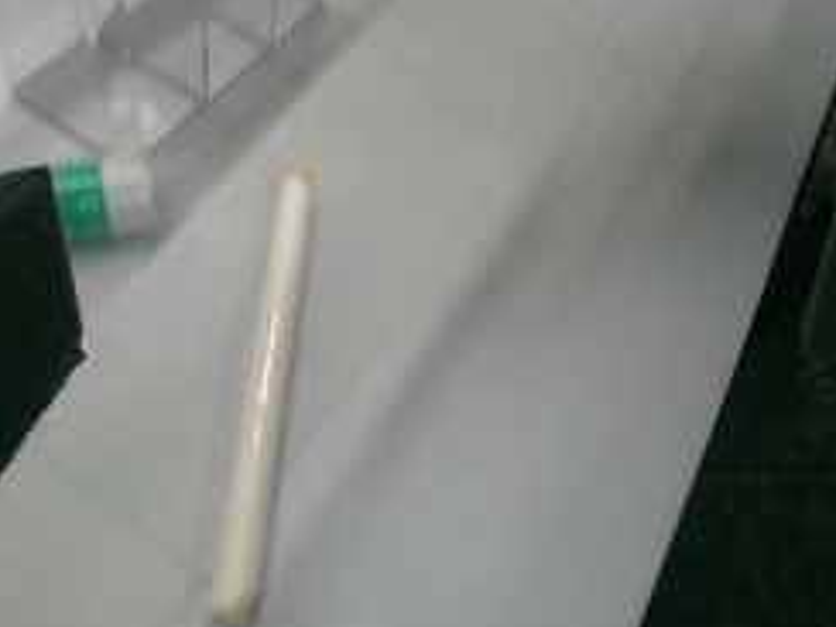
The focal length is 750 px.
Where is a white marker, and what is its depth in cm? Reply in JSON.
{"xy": [255, 453], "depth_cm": 20.6}
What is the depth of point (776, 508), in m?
0.229
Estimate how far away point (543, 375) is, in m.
0.248
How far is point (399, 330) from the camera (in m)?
0.246
